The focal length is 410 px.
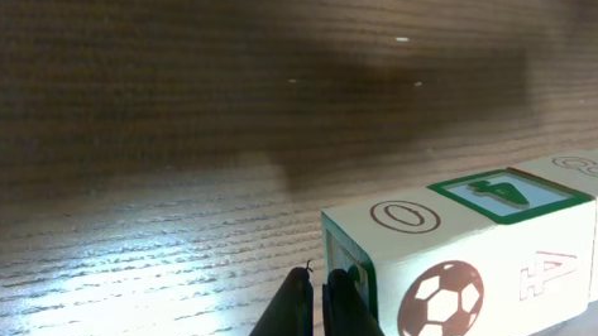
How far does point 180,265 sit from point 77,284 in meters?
0.027

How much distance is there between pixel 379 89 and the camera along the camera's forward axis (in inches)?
5.60

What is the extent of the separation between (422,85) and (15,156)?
128 millimetres

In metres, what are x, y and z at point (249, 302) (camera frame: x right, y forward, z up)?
(-0.016, 0.139, -0.044)

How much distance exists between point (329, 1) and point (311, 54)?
0.018 m

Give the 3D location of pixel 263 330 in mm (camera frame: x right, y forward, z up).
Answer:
(-6, 67, -26)

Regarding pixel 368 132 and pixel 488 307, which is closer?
pixel 488 307

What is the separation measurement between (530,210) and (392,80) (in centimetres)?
6.7

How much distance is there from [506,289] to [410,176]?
69 mm

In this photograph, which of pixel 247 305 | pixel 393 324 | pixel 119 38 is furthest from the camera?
pixel 247 305

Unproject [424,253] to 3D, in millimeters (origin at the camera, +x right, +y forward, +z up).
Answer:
(25, 82, -17)

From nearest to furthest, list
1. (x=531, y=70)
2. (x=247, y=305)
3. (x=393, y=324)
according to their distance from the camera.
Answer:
(x=393, y=324)
(x=247, y=305)
(x=531, y=70)

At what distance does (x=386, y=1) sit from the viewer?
136mm

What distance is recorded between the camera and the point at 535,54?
0.173 m

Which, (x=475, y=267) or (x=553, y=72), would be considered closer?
(x=475, y=267)

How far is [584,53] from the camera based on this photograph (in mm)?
188

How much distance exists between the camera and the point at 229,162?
0.125m

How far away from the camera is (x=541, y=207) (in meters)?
0.097

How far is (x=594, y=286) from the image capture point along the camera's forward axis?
0.344 feet

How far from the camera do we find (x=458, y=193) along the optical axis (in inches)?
4.23

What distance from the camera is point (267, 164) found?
130 millimetres
